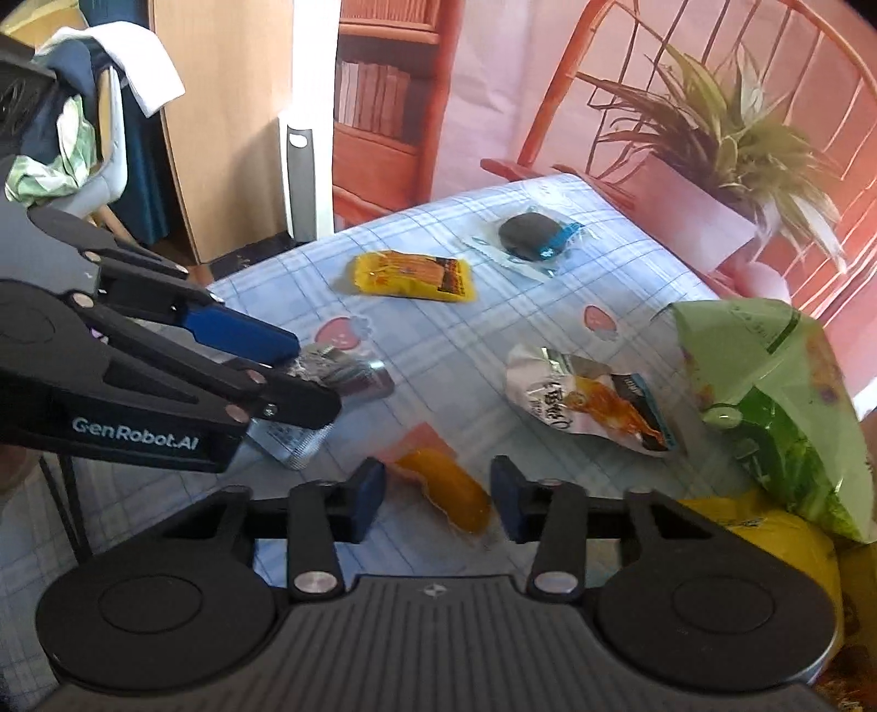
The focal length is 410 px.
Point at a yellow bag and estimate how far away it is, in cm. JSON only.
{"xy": [388, 273], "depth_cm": 22.3}
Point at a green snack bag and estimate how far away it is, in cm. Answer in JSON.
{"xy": [766, 377], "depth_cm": 14.1}
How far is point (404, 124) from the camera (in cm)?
46.7
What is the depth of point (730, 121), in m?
0.26
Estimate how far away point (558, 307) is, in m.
0.24
